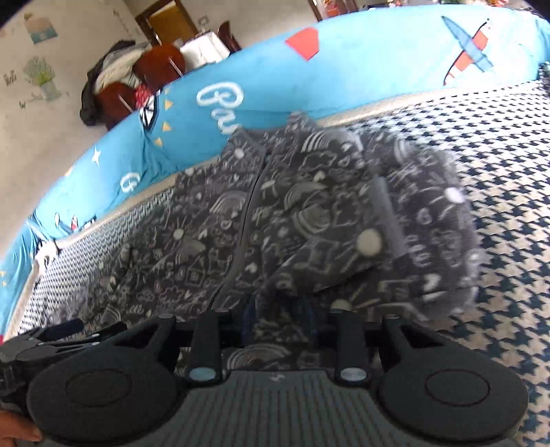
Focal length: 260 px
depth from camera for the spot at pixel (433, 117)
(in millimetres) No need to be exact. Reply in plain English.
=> The distance from the camera to the spot at pixel (433, 117) is 291 mm.
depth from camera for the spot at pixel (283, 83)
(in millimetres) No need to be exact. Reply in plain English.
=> The distance from the camera to the spot at pixel (283, 83) is 372 mm.
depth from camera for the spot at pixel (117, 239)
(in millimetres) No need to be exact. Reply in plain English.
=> The distance from the camera to the spot at pixel (117, 239) is 454 mm.
